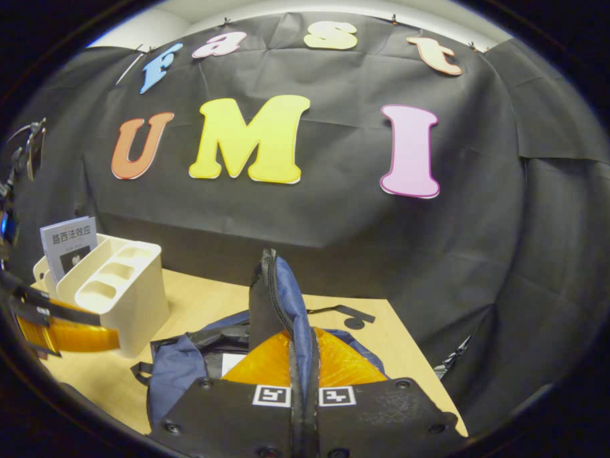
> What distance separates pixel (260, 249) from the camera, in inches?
Approximately 23.6 in
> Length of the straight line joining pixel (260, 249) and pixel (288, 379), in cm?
Approximately 54.0 cm
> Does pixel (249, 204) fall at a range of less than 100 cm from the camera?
Yes
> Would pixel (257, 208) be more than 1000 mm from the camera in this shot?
No
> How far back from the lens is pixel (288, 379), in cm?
Approximately 7.3 cm
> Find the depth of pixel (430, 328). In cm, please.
Approximately 57.5 cm
